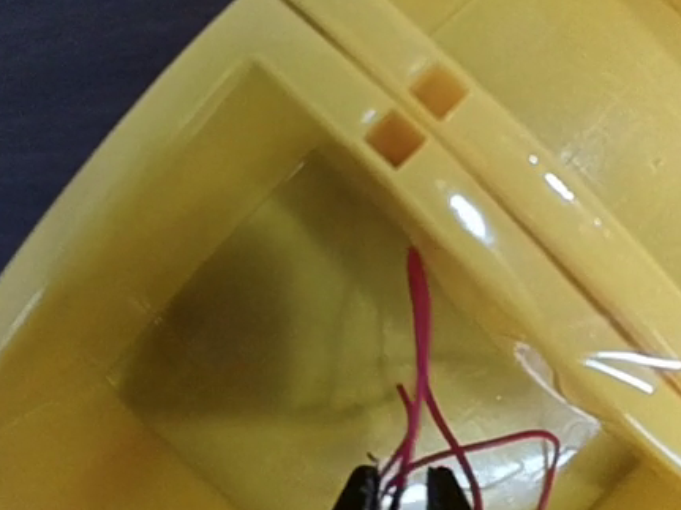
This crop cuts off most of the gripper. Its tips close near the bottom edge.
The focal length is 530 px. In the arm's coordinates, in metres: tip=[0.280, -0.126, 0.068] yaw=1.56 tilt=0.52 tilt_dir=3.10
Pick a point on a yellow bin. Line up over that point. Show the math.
Yellow bin: pixel (571, 60)
Going straight down, the gripper lands at: (398, 413)
Error right in the picture ≈ 0.053 m
Error up in the picture ≈ 0.108 m
Picture right, in the arm's axes = (cos(yaw), sin(yaw)) = (cos(1.56), sin(1.56)) = (0.011, 1.000)
Picture up, in the arm's axes = (-sin(yaw), cos(yaw)) = (-1.000, 0.011)
Move = error right · picture right + error up · picture up = 0.053 · (0.011, 1.000) + 0.108 · (-1.000, 0.011) = (-0.107, 0.054) m
Goal = tip + move = (0.280, -0.126) + (-0.107, 0.054) = (0.173, -0.072) m
Length of the move = √((-0.107)² + 0.054²) = 0.120 m
Lined up to begin with (within 0.02 m)? 0.120 ≥ 0.02, so no
